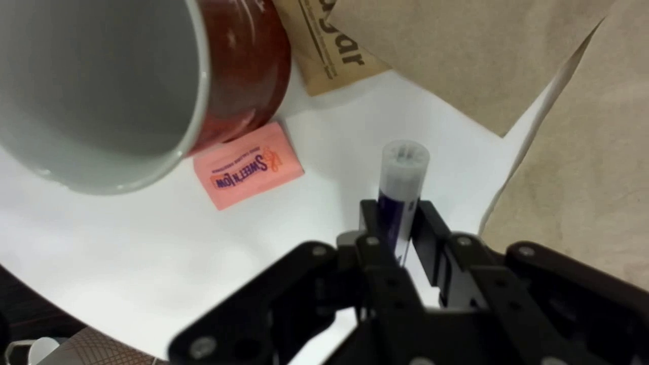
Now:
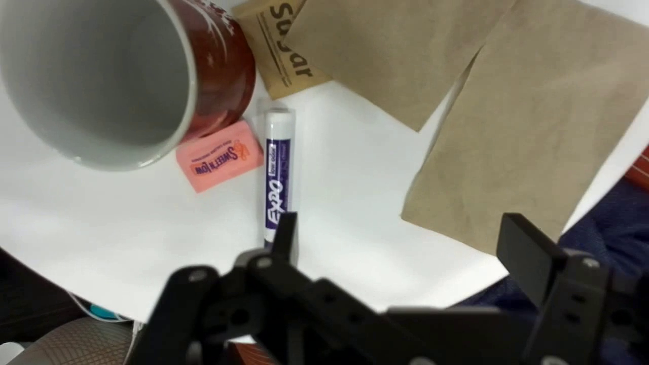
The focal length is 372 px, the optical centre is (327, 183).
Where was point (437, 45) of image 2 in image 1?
[536, 20]
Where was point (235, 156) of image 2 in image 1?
[264, 166]
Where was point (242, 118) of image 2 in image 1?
[273, 120]
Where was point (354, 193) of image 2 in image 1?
hidden
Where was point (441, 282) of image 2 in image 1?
hidden
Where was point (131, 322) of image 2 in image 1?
hidden
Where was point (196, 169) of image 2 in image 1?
[218, 182]
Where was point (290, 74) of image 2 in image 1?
[335, 62]
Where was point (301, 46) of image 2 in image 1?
[350, 24]
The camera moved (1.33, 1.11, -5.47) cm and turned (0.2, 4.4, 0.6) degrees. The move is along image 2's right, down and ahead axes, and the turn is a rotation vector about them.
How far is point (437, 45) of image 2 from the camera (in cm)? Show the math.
In image 1: (536, 20)
Lens distortion: small
Without the rotation = (536, 20) rotated by (-0.2, -4.4, -0.6) degrees = (498, 26)
Parallax in x = 498 - 437 = 61 px
Pixels from centre = 498 - 327 = 171 px
Depth = (focal length × move right - pixels from centre × move ahead) / parallax = (372 × 1.33 - 171 × (-5.47)) / 61 = (494.76 - (-935.37)) / 61 = 1430.13 / 61 = 23.4 cm
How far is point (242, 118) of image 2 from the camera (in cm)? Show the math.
In image 1: (273, 120)
Lens distortion: small
Without the rotation = (273, 120) rotated by (-0.2, -4.4, -0.6) degrees = (243, 121)
Parallax in y = 121 - 118 = 3 px, too small to triangulate
Depth by eye ≈ 25.6 cm
